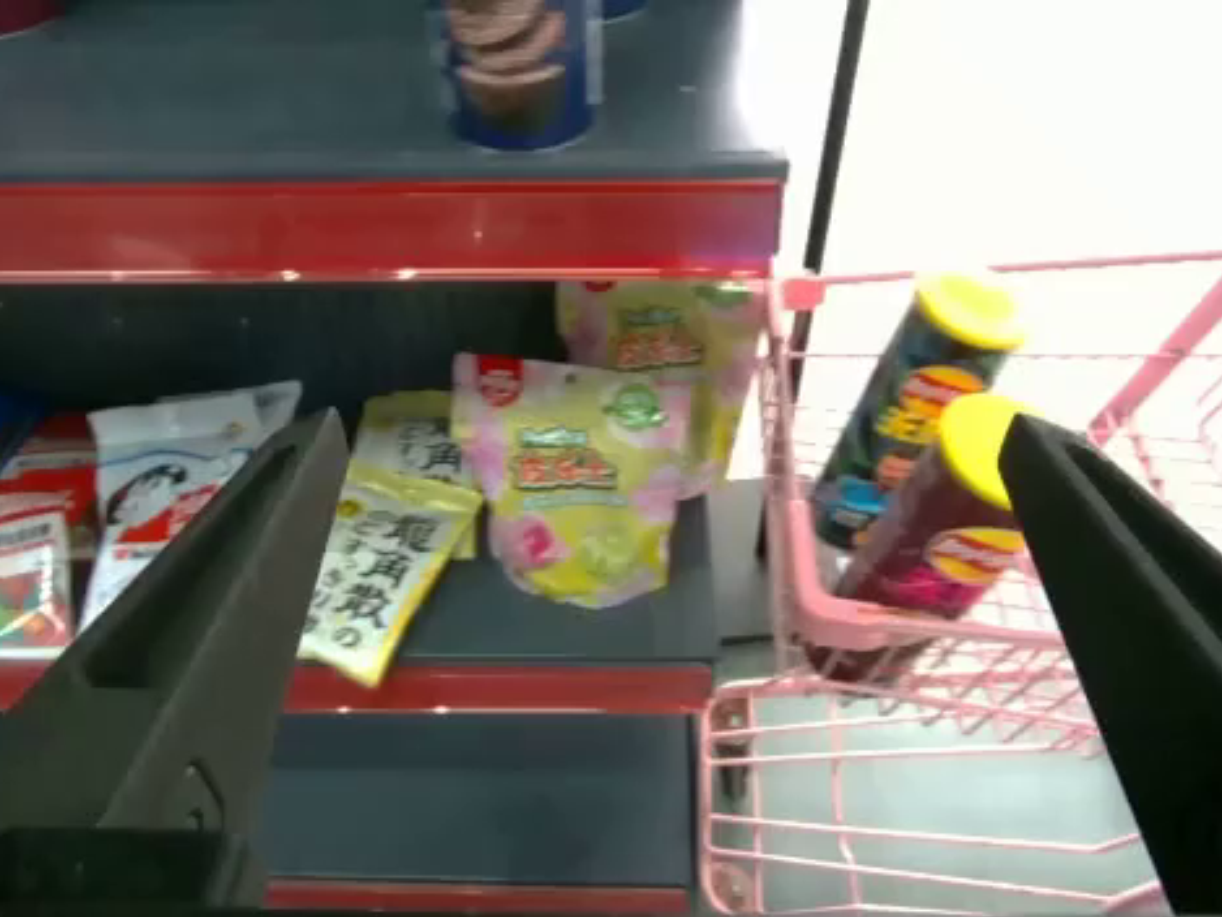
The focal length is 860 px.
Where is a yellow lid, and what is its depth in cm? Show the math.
Position in the image: (967, 308)
Opposite edges: (926, 312), (1014, 312)
Span in pixels = 1014 − 926 = 88 px
Physical span ≈ 4.8 cm
Depth = focal length × physical span / span in pixels = 860 × 4.8 / 88 = 46.9 cm
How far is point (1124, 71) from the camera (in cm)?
258.2
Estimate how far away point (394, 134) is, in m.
0.374
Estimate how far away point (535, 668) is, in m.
0.661
